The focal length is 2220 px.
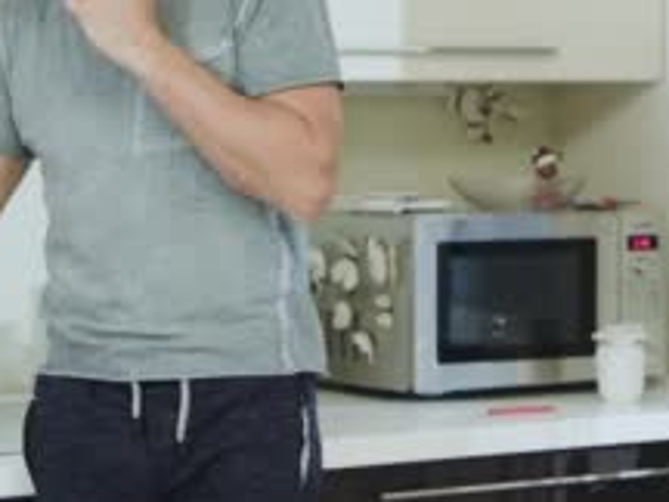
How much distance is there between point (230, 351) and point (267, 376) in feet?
0.16

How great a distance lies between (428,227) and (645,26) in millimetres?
511

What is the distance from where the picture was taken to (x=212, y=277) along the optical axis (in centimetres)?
242

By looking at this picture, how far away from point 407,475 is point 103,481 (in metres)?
0.60

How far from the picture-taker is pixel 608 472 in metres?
3.07

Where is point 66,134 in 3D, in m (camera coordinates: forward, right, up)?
(2.47, -0.30, 0.13)

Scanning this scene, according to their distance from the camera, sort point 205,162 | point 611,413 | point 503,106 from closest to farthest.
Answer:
1. point 205,162
2. point 611,413
3. point 503,106

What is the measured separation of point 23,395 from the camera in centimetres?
328

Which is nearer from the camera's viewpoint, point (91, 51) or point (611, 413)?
point (91, 51)

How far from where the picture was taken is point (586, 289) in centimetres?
332

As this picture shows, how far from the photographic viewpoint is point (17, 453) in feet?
8.80

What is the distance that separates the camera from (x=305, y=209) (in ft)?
7.67

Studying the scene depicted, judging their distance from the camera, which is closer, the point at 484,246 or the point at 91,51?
the point at 91,51

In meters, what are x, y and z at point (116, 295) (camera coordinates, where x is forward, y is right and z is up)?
(2.43, -0.24, -0.05)

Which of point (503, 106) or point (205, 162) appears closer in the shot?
point (205, 162)

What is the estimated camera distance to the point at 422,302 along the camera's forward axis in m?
3.17

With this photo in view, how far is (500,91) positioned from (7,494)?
53.0 inches

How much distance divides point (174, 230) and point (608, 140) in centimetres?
131

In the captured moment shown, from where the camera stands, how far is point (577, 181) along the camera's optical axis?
11.3 feet

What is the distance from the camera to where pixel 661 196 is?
3443mm

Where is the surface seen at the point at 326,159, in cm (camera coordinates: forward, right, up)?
(234, -1, 10)

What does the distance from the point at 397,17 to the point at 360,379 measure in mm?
529

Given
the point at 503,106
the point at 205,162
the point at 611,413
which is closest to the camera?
the point at 205,162
